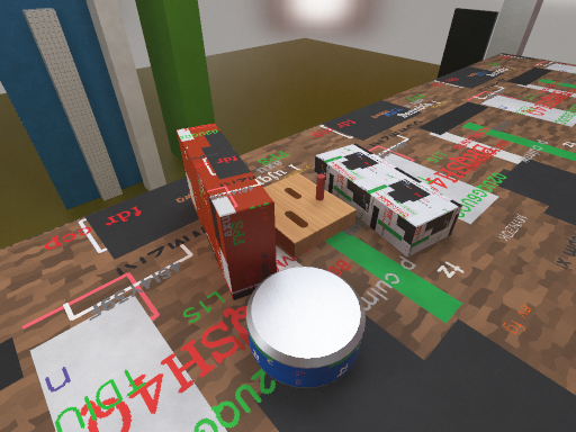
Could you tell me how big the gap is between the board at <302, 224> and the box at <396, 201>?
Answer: 0.010 meters
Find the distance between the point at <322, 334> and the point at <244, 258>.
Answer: 0.083 meters
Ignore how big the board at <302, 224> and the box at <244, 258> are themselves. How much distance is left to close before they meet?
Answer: 0.007 meters
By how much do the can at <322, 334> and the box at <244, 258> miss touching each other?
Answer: 0.011 meters
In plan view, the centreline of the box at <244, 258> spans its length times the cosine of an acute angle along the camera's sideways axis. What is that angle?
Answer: 65°
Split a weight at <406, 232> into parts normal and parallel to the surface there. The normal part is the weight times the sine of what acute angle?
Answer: 0°
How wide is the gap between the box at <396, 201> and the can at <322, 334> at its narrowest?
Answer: 0.090 meters
